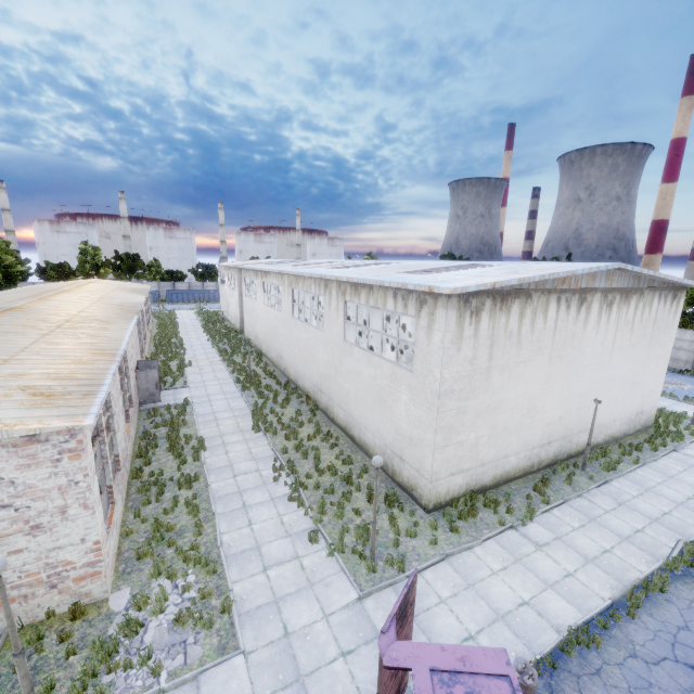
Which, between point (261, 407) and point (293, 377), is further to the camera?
point (293, 377)

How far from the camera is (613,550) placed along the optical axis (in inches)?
439

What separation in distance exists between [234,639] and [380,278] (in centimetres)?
1202

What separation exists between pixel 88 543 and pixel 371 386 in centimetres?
1053

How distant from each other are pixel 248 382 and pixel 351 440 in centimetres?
1096

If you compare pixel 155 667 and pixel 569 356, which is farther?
pixel 569 356

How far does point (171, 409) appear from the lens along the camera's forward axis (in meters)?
20.7

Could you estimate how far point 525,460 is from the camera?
14656 mm

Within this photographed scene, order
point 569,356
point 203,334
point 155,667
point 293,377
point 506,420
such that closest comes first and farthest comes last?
point 155,667, point 506,420, point 569,356, point 293,377, point 203,334

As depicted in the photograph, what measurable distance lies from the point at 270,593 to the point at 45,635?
205 inches

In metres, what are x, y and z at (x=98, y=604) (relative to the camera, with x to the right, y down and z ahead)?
(-6.44, 6.66, 8.98)

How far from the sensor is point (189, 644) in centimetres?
808

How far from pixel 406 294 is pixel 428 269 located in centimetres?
471

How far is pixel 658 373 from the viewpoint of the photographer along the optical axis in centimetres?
1872

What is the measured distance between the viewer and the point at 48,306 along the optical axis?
2181 centimetres

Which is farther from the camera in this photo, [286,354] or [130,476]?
[286,354]

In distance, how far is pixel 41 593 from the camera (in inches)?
332

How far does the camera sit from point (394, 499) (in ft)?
42.7

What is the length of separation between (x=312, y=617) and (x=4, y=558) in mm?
6610

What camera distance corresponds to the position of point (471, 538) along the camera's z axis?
37.7 feet

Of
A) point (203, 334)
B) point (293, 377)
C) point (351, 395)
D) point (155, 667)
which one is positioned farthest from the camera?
point (203, 334)

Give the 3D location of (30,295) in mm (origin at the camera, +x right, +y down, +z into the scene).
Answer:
(-24097, -3927, 26453)

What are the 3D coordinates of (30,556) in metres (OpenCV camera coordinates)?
(-7.43, 4.93, 8.16)
